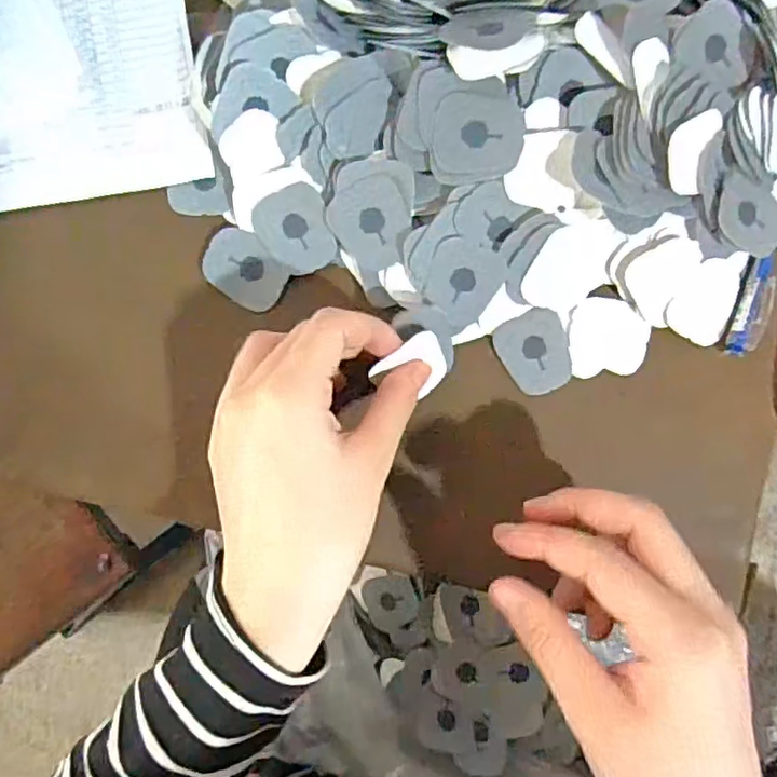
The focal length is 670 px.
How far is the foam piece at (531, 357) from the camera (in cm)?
32.1
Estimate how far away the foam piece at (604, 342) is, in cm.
32.2
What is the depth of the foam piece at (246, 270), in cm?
31.6
